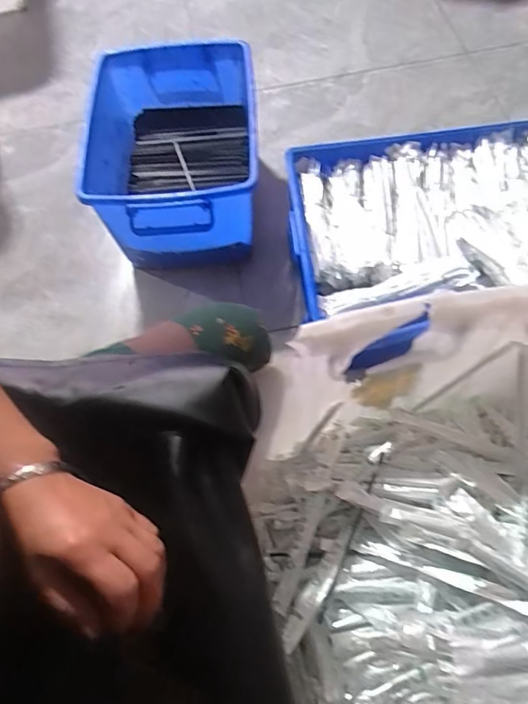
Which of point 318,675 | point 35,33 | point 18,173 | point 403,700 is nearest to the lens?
point 403,700

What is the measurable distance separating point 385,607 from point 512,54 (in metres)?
1.51

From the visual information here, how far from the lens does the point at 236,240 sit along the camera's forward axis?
1017 mm

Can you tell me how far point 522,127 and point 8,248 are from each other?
117.6cm

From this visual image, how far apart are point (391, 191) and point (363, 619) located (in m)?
0.74

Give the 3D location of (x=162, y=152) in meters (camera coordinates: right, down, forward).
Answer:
(-0.240, -0.470, 1.089)

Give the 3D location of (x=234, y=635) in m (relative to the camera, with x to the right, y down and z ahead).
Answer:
(-0.024, 0.231, 0.377)

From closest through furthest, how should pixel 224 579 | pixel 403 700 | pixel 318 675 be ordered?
pixel 224 579 < pixel 403 700 < pixel 318 675

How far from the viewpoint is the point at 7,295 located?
108.4 centimetres

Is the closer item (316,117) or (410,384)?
(410,384)

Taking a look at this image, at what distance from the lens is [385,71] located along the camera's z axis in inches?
51.79

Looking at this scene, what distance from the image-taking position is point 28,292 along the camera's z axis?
1.09 metres

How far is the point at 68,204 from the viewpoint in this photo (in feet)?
3.82

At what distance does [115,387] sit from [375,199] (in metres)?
0.69

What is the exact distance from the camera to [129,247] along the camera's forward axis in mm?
1007

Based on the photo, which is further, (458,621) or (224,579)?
(458,621)

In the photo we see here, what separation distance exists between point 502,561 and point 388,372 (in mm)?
261

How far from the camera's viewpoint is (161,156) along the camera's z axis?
108.8cm

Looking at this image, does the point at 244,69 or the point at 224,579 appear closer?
the point at 224,579

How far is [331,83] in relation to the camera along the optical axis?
4.355 ft

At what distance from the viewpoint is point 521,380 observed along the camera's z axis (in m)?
0.68

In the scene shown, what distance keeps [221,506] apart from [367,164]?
763 millimetres

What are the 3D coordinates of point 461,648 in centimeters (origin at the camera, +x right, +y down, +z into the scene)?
(20.4, 30.7, 47.8)
